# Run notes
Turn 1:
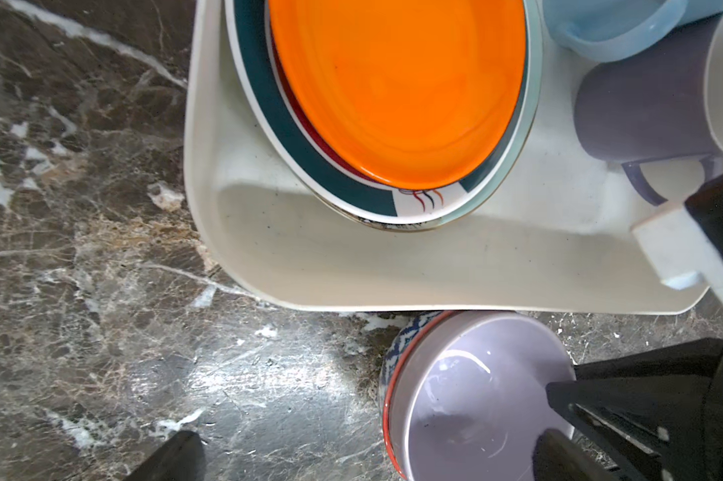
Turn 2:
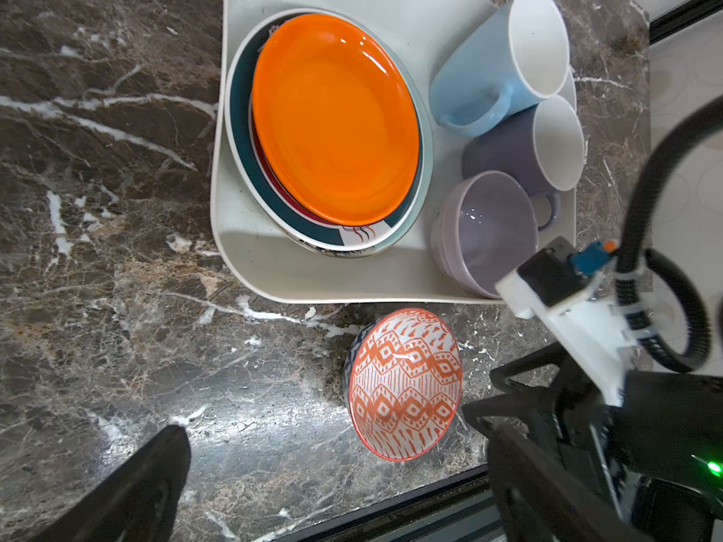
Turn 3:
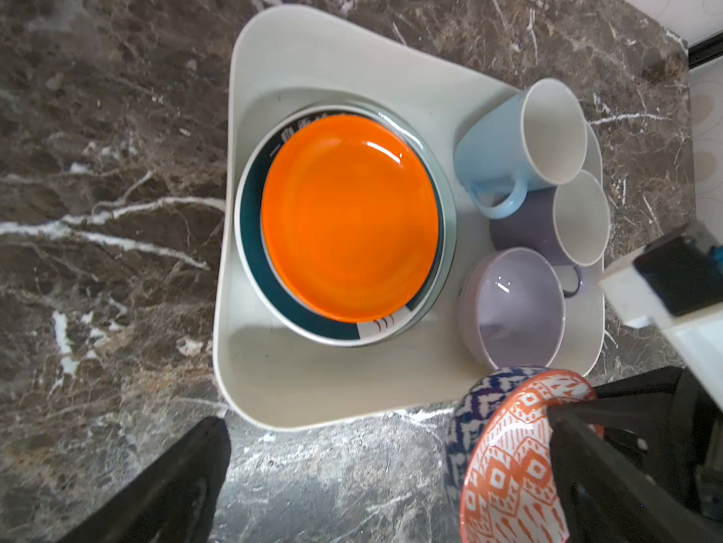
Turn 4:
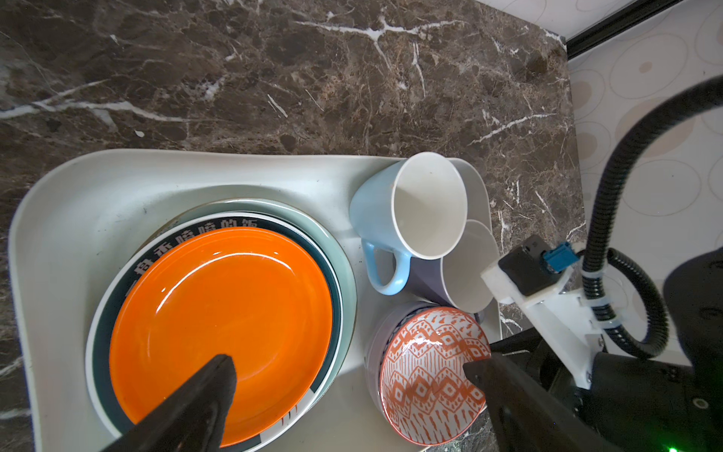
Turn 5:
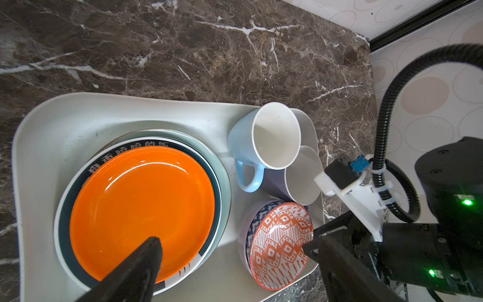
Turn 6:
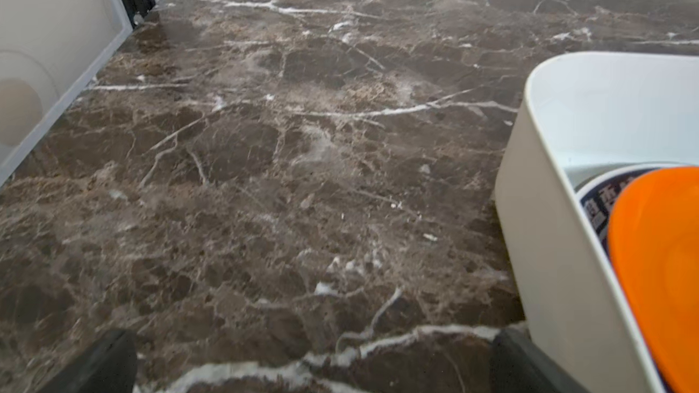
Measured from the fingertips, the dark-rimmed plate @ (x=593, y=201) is 16.7 centimetres away.
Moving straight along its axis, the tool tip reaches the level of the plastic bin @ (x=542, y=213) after 6.0 centimetres.
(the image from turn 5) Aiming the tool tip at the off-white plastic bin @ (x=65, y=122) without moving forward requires 18.3 centimetres to the left and 3.2 centimetres up.
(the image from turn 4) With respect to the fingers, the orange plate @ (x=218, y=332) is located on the left.
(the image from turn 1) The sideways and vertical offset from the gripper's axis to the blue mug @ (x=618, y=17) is 16.0 centimetres to the right and 12.1 centimetres up.
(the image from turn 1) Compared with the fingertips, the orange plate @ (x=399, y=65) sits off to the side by 2.1 centimetres to the right.
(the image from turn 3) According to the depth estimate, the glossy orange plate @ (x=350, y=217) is 26.5 centimetres from the camera.
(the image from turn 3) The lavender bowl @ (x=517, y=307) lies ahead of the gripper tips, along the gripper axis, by 22.7 centimetres.
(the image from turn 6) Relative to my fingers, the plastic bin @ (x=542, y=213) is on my right.
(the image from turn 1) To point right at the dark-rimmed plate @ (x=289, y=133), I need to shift 3.5 centimetres to the left and 6.6 centimetres up.
